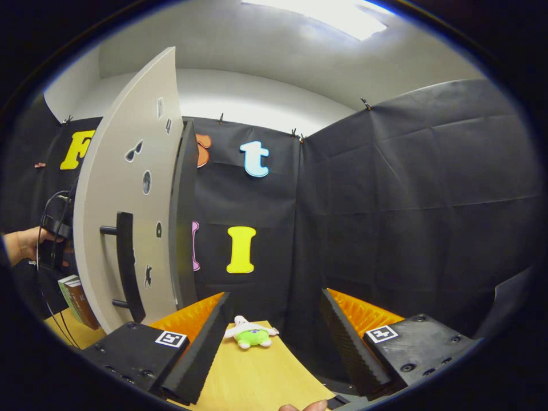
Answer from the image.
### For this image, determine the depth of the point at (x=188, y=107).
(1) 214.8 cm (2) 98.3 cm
2

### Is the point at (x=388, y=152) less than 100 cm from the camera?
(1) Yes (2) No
1

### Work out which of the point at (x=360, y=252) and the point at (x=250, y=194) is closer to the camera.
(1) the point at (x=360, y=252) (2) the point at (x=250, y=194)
1

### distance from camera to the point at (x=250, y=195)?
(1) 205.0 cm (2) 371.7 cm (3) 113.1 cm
3

